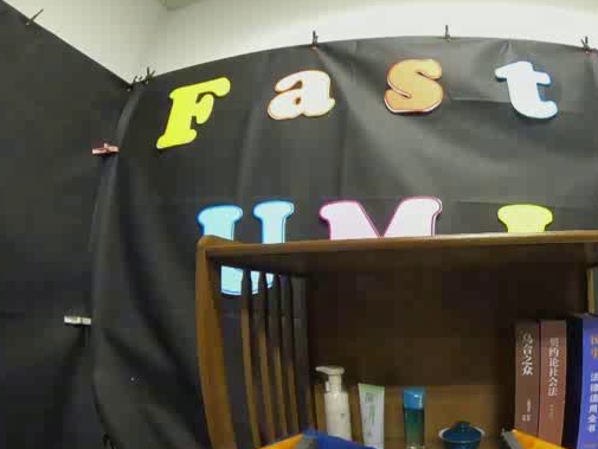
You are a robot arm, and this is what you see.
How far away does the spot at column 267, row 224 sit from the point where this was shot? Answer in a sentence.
The spot at column 267, row 224 is at a depth of 123.3 centimetres.
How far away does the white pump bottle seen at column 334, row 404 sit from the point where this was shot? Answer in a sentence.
The white pump bottle seen at column 334, row 404 is at a depth of 59.5 centimetres.
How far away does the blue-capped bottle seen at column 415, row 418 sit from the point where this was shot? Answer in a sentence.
The blue-capped bottle seen at column 415, row 418 is at a depth of 54.1 centimetres.
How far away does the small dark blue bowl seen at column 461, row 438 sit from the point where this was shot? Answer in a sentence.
The small dark blue bowl seen at column 461, row 438 is at a depth of 47.7 centimetres.
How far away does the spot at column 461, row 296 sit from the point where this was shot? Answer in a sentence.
The spot at column 461, row 296 is at a depth of 64.5 centimetres.
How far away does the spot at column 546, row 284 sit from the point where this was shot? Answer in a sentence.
The spot at column 546, row 284 is at a depth of 58.7 centimetres.
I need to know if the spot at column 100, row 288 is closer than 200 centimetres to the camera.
Yes.
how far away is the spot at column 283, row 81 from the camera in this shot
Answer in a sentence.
The z-distance from the camera to the spot at column 283, row 81 is 142.9 centimetres.
